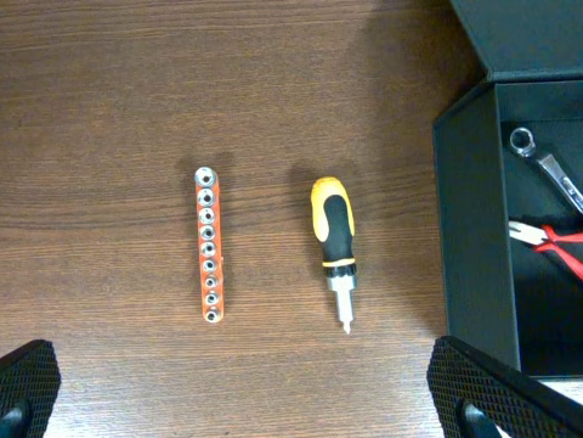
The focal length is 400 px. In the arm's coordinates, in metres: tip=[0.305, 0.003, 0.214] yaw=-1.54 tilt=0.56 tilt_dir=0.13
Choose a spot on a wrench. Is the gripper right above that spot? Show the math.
Wrench: pixel (521, 139)
Where the gripper would land: (262, 292)
Error right in the image ≈ 0.206 m
Error up in the image ≈ 0.122 m
Image right, in the arm's axes = (cos(yaw), sin(yaw)) = (cos(-1.54), sin(-1.54)) = (0.031, -1.000)
Image up, in the arm's axes = (-sin(yaw), cos(yaw)) = (1.000, 0.031)
Move = error right * image right + error up * image up = 0.206 * (0.031, -1.000) + 0.122 * (1.000, 0.031) = (0.128, -0.202) m
Goal = tip + move = (0.305, 0.003) + (0.128, -0.202) = (0.433, -0.199) m
Distance to move = sqrt(0.128^2 + (-0.202)^2) = 0.239 m
Lined up (within 0.02 m)? 0.239 >= 0.02, so no
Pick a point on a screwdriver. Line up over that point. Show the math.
Screwdriver: pixel (333, 213)
Where the gripper would land: (262, 292)
Error right in the image ≈ 0.052 m
Error up in the image ≈ 0.059 m
Image right, in the arm's axes = (cos(yaw), sin(yaw)) = (cos(-1.54), sin(-1.54)) = (0.031, -1.000)
Image up, in the arm's axes = (-sin(yaw), cos(yaw)) = (1.000, 0.031)
Move = error right * image right + error up * image up = 0.052 * (0.031, -1.000) + 0.059 * (1.000, 0.031) = (0.061, -0.050) m
Goal = tip + move = (0.305, 0.003) + (0.061, -0.050) = (0.366, -0.047) m
Distance to move = sqrt(0.061^2 + (-0.050)^2) = 0.079 m
Lined up already (within 0.02 m)? 0.079 >= 0.02, so no
